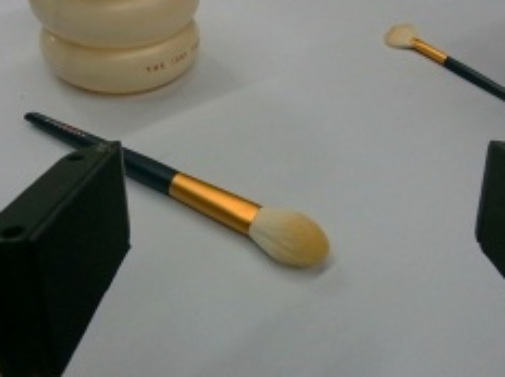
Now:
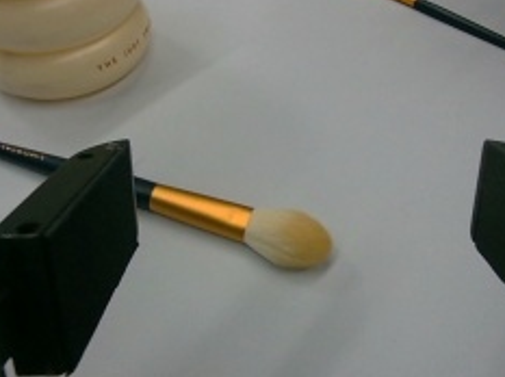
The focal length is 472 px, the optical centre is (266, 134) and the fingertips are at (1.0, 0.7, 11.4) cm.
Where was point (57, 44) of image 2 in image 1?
[115, 42]
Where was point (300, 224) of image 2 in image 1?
[301, 224]
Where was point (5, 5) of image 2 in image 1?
[80, 1]
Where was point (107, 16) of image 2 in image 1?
[162, 25]
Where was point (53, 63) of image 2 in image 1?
[108, 60]
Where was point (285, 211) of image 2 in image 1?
[289, 212]
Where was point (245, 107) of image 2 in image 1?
[272, 124]
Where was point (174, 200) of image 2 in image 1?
[192, 188]
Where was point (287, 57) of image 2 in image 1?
[317, 89]
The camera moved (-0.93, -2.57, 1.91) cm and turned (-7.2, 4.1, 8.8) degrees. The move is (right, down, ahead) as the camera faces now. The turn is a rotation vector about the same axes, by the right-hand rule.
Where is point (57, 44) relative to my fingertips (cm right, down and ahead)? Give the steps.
Match in image 1: (115, 42)
Lens distortion: small
Without the rotation = (115, 42) rotated by (7.2, -4.1, -8.8) degrees = (54, 4)
Disparity in y = 4 - 44 = -40 px
Pixels from centre = 4 - 134 = -130 px
Depth = (focal length · move down - pixels from centre · move ahead) / disparity = (472 · (-2.57) - (-130) · 1.91) / (-40) = (-1213.04 - (-248.3)) / (-40) = -964.74 / (-40) = 24.1 cm
Right of the camera = (x - centre x) · depth / focal length = (57 - 266) · 24.1 / 472 = -10.7 cm
Down from the camera = (y - centre y) · depth / focal length = (44 - 134) · 24.1 / 472 = -4.6 cm
From the fingertips = (right, down, depth) - fingertips = (-10.7, -4.6, 24.1) - (1.0, 0.7, 11.4) = (-11.7, -5.3, 12.7) cm
Between the fingers? no
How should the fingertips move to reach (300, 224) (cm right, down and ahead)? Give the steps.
Match in image 1: (301, 224)
Lens distortion: small
Without the rotation = (301, 224) rotated by (7.2, -4.1, -8.8) degrees = (276, 160)
Disparity in y = 160 - 224 = -64 px
Pixels from centre = 160 - 134 = 26 px
Depth = (focal length · move down - pixels from centre · move ahead) / disparity = (472 · (-2.57) - 26 · 1.91) / (-64) = (-1213.04 - 49.66) / (-64) = -1262.7 / (-64) = 19.7 cm
Right of the camera = (x - centre x) · depth / focal length = (300 - 266) · 19.7 / 472 = 1.4 cm
Down from the camera = (y - centre y) · depth / focal length = (224 - 134) · 19.7 / 472 = 3.8 cm
From the fingertips = (right, down, depth) - fingertips = (1.4, 3.8, 19.7) - (1.0, 0.7, 11.4) = (0.4, 3.1, 8.3) cm
Between the fingers? no
